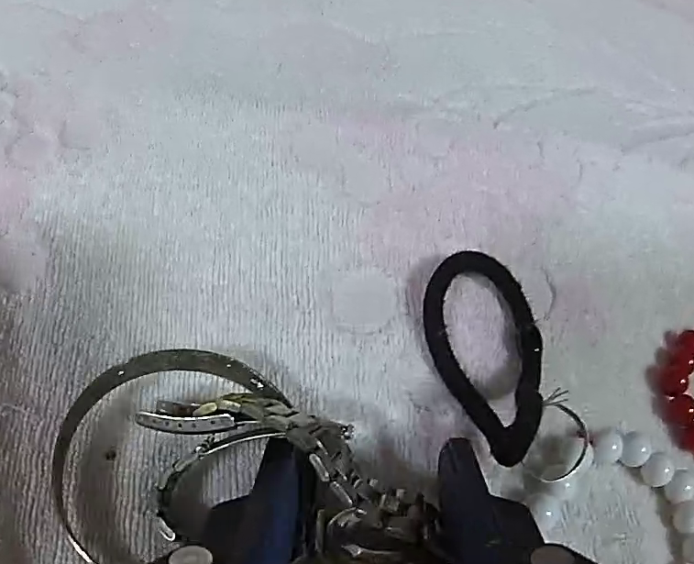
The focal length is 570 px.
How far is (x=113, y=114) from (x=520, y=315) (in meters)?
0.146

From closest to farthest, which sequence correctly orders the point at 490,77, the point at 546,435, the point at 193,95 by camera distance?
the point at 546,435, the point at 193,95, the point at 490,77

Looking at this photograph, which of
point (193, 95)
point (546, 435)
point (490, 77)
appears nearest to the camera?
point (546, 435)

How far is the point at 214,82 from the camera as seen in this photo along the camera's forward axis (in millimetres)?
191

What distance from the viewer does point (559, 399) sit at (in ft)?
0.461

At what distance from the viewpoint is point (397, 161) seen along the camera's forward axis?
0.179 m

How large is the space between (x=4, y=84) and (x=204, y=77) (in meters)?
0.081

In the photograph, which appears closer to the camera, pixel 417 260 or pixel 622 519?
pixel 622 519

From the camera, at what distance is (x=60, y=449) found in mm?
114

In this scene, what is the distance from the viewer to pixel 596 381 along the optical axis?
0.477 feet

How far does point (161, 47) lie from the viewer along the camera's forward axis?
20.3cm

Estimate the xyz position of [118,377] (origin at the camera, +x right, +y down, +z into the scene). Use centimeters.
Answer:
(-5.5, 2.3, 12.7)

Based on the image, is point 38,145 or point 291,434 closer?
point 291,434

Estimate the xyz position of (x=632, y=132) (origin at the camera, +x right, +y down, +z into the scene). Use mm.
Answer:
(129, -69, 226)

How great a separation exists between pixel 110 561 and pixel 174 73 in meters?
0.165

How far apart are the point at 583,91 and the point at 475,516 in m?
0.219

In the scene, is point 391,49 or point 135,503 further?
point 391,49

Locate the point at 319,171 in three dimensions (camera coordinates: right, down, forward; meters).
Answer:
(-0.009, -0.034, 0.171)

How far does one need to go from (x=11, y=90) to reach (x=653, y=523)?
253mm

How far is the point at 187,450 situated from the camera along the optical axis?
12.0 centimetres

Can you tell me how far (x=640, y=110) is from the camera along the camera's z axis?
0.243m

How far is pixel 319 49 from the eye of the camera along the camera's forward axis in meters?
0.216

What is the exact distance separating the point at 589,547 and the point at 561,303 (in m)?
0.072
